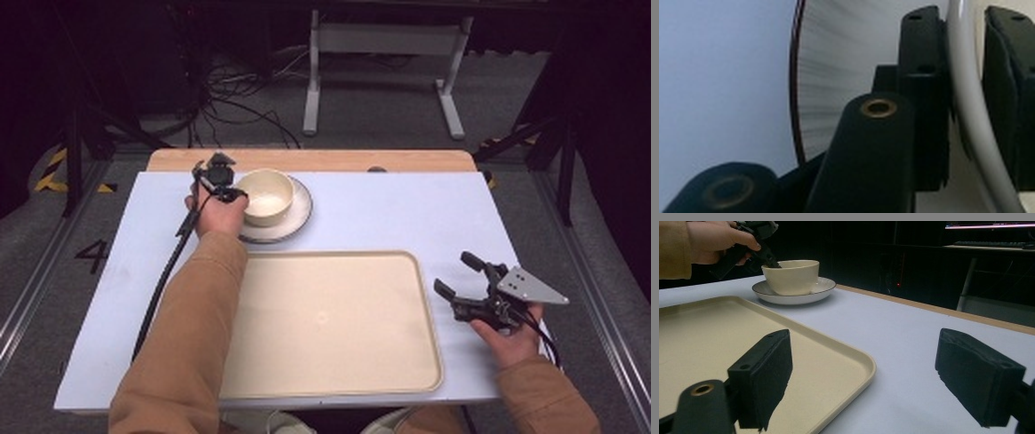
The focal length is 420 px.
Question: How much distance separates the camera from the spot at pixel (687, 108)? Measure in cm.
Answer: 12.9 cm.

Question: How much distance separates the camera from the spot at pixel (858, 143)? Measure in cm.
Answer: 6.8 cm.

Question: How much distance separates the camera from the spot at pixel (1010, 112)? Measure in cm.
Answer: 7.8 cm.

